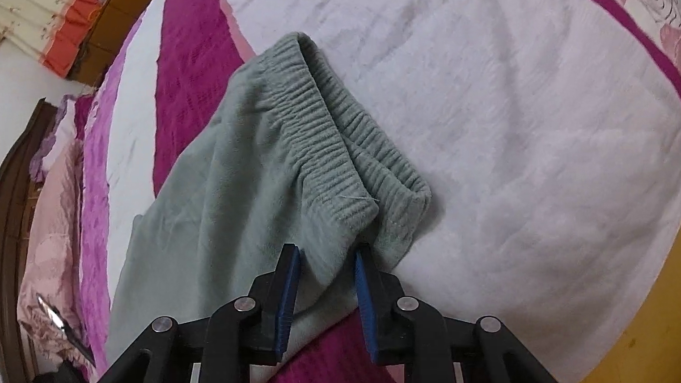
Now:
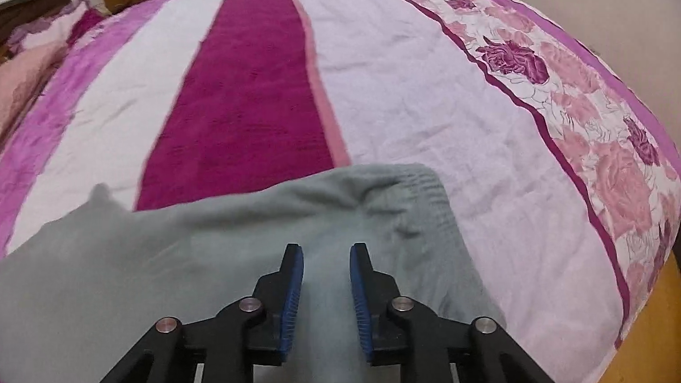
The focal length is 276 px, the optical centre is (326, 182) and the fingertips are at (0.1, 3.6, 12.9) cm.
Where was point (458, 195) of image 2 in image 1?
[367, 43]
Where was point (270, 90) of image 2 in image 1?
[207, 61]
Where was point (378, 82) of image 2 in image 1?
out of view
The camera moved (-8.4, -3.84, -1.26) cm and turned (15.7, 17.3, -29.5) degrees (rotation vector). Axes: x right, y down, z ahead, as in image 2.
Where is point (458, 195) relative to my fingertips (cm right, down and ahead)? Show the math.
In image 1: (367, 43)
Lens distortion: noticeable, but triangulation still works here
Without the rotation = (367, 43) rotated by (-15.7, -17.3, 29.5) degrees = (325, 141)
Shift in x = 325 - 458 = -133 px
Pixels from centre = 325 - 326 = -1 px
Depth = (focal length * move right - pixels from centre * move ahead) / shift = (276 * (-8.4) - (-1) * (-1.26)) / (-133) = (-2318.4 - 1.26) / (-133) = -2319.66 / (-133) = 17.4 cm
Right of the camera ≈ 9.0 cm
Down from the camera ≈ 0.9 cm
Offset = (right, down, depth) - fingertips = (9.0, 0.9, 17.4) - (0.1, 3.6, 12.9) = (8.9, -2.7, 4.5) cm
Would the fingertips close on that exact spot? no
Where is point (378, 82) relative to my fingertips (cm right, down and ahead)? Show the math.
In image 1: out of view, so can't triangulate
Depth by eye ≈ 25.6 cm
Right of the camera ≈ 5.0 cm
Down from the camera ≈ -9.9 cm
Offset = (right, down, depth) - fingertips = (5.0, -9.9, 25.6) - (0.1, 3.6, 12.9) = (4.9, -13.5, 12.7) cm
Would the fingertips close on that exact spot? no
